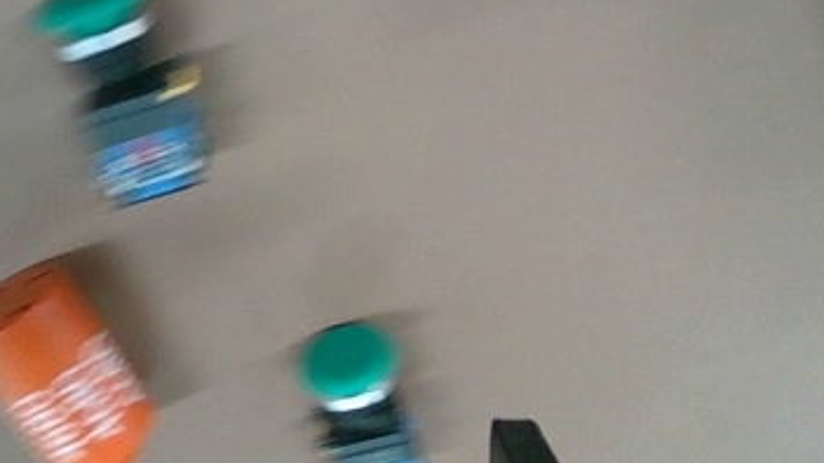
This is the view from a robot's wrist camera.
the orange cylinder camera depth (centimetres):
33.7
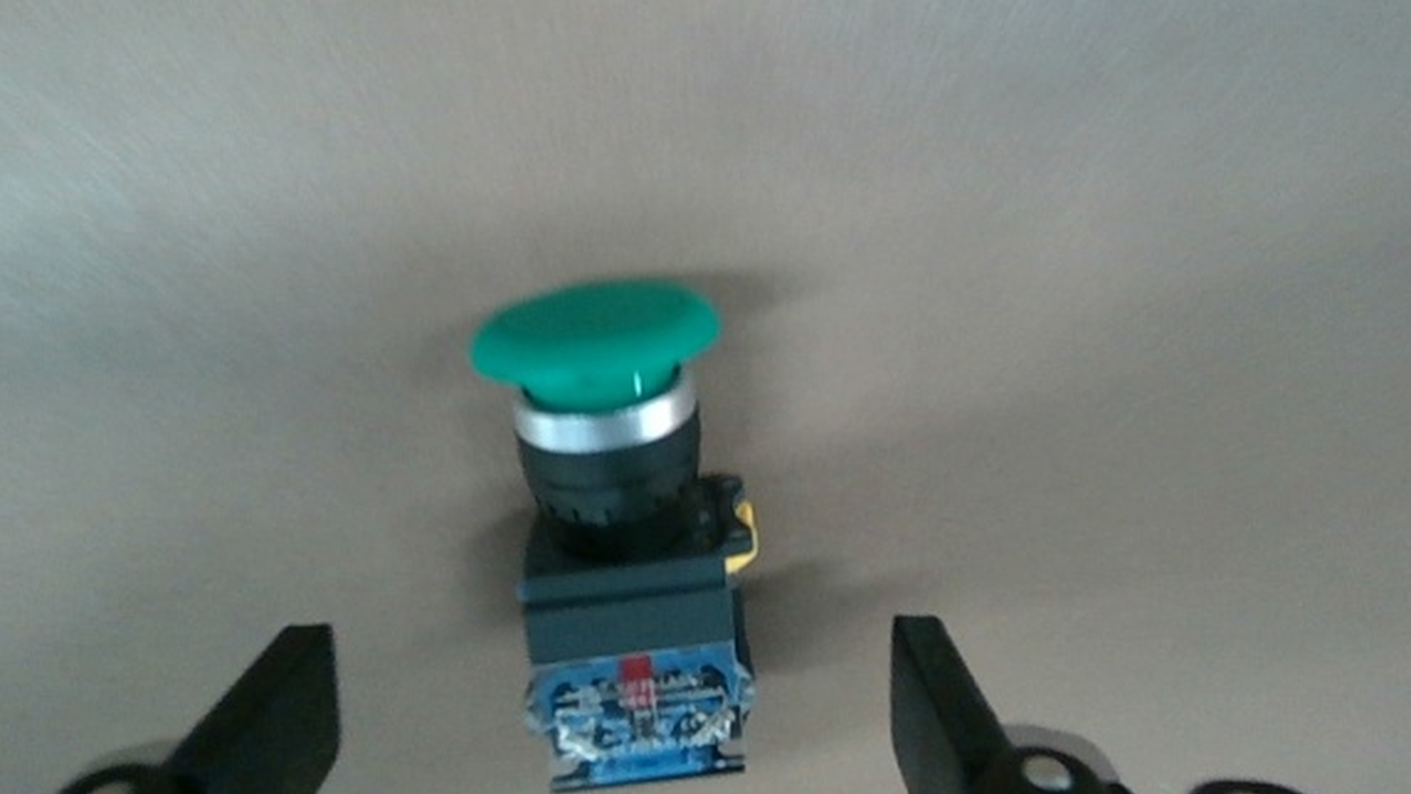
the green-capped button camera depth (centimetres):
14.2
